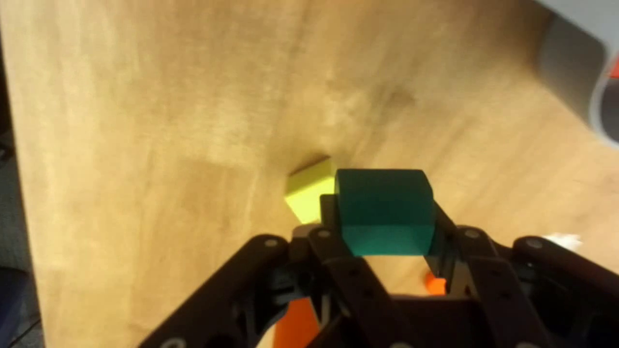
Query: Q: distance between pixel [25, 152] and pixel [375, 58]?
(A) 74.9 cm (B) 40.4 cm (C) 21.8 cm (D) 138.8 cm
Result: C
Query: depth check: the green cube at [384, 237] beyond pixel [119, 60]?
(A) No (B) Yes
Result: A
Query: Please tell me the depth of pixel [405, 78] as seen from the camera.
(A) 42.4 cm (B) 21.1 cm
Result: B
Query: Is pixel [25, 152] less than 10 cm away from where the picture was taken?
(A) No (B) Yes
Result: A
Query: Which of pixel [257, 272] and pixel [375, 58] is at the front, depth-wise?
(A) pixel [257, 272] (B) pixel [375, 58]
Result: A
Query: Is distance camera to pixel [127, 328] smaller than 20 cm?
(A) Yes (B) No
Result: B
Query: For this image, determine the depth of pixel [404, 35].
(A) 37.9 cm (B) 142.5 cm (C) 73.5 cm (D) 19.6 cm
Result: D
Query: Straight-line distance, the green cube at [384, 237] to pixel [127, 328]?
(A) 31.0 cm (B) 9.3 cm (C) 17.0 cm
Result: A
